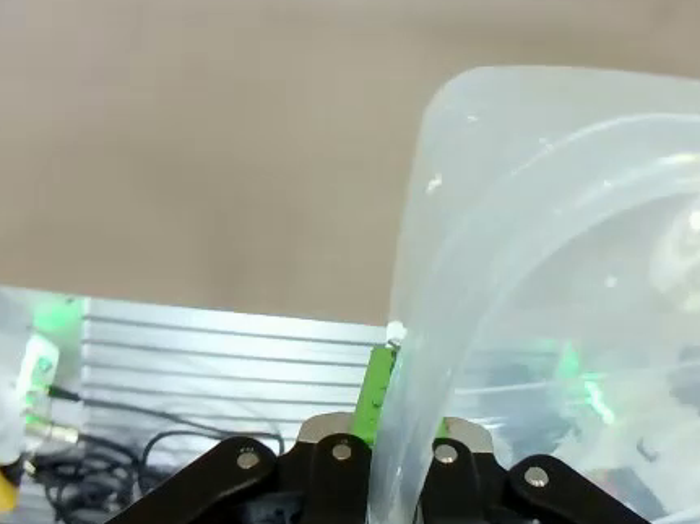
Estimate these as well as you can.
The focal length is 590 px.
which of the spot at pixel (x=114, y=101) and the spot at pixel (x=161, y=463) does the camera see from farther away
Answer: The spot at pixel (x=161, y=463), I'd say.
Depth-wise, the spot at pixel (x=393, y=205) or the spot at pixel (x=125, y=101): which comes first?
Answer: Going with the spot at pixel (x=125, y=101).
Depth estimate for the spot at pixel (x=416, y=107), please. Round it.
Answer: Maybe 40 cm.
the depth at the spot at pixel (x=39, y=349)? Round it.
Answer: The camera is 54 cm from the spot at pixel (x=39, y=349).
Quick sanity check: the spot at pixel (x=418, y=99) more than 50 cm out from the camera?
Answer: Nope.
